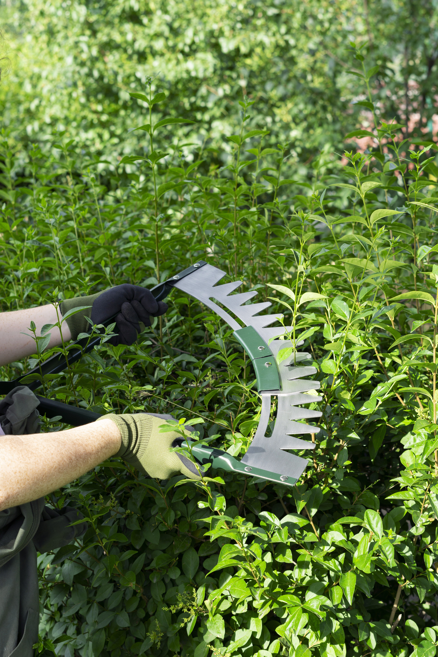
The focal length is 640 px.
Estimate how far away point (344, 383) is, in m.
0.954
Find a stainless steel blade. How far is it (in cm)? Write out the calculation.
Pixel: (230, 301)
Opposite edges: (186, 276), (283, 333)
Size in the image = √((283 − 186)² + (333 − 276)²) = 113 px
Physical size ≈ 18.9 cm
Distance from the camera = focal length × physical size ÷ size in the image = 640 × 18.9 ÷ 113 = 107.0 cm
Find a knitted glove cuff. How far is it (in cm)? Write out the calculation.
Pixel: (132, 434)
Opposite edges: (127, 414), (136, 464)
Size in the image = √((136 − 127)² + (464 − 414)²) = 51 px
Physical size ≈ 7.3 cm
Distance from the camera = focal length × physical size ÷ size in the image = 640 × 7.3 ÷ 51 = 91.6 cm
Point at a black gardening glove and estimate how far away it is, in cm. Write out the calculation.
Pixel: (113, 304)
Opposite edges: (63, 314), (167, 308)
Size in the image = √((167 − 63)² + (314 − 308)²) = 104 px
Physical size ≈ 18.3 cm
Distance from the camera = focal length × physical size ÷ size in the image = 640 × 18.3 ÷ 104 = 112.6 cm
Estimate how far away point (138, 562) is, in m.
0.981
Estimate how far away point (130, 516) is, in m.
1.006
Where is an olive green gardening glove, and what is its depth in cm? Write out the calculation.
Pixel: (150, 445)
Opposite edges: (108, 414), (199, 478)
Size in the image = √((199 − 108)² + (478 − 414)²) = 111 px
Physical size ≈ 15.9 cm
Distance from the camera = focal length × physical size ÷ size in the image = 640 × 15.9 ÷ 111 = 91.7 cm
